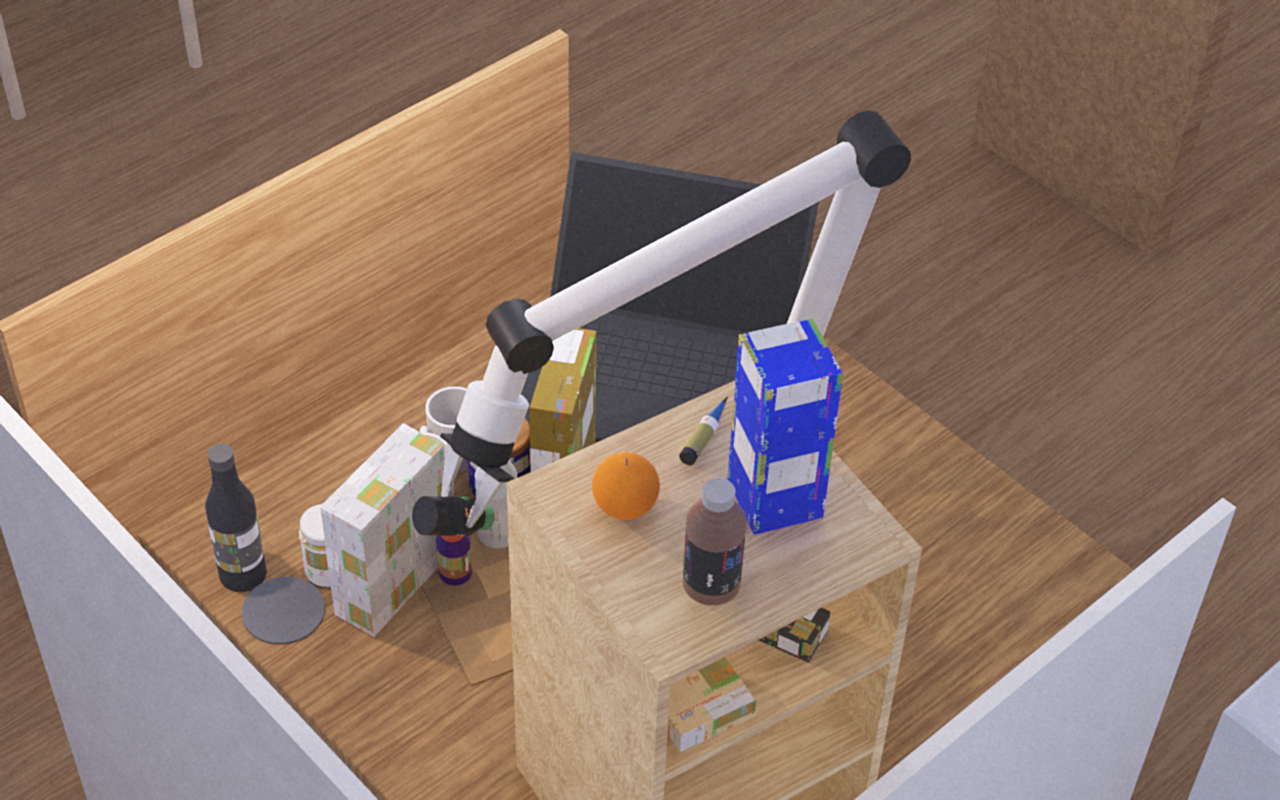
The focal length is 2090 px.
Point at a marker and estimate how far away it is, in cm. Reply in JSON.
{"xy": [702, 435], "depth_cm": 210.8}
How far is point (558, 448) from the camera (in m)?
2.595
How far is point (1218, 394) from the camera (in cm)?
381.0
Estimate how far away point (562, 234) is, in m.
2.948
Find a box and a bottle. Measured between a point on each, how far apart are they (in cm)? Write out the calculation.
Box: pixel (783, 425), depth ≈ 193.4 cm
Bottle: pixel (714, 545), depth ≈ 191.8 cm
Offset in the image plane ≈ 12.8 cm
Depth offset = 193.4 - 191.8 = 1.6 cm
Straight-line distance = sqrt(offset in the image plane^2 + depth offset^2) = sqrt(12.8^2 + 1.6^2) = 12.9 cm
